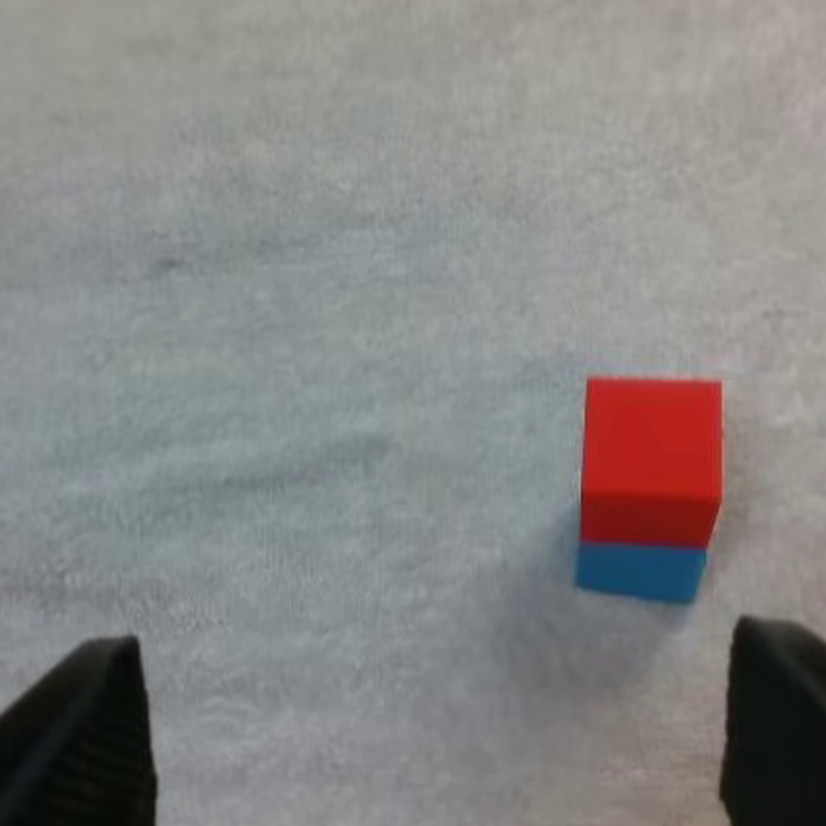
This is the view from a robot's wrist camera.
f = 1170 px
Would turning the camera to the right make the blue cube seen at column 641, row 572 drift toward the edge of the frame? No
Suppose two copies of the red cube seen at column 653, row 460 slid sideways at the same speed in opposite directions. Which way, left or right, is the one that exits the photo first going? Right
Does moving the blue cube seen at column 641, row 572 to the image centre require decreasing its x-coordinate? Yes
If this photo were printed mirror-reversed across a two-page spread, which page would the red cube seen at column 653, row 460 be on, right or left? Left
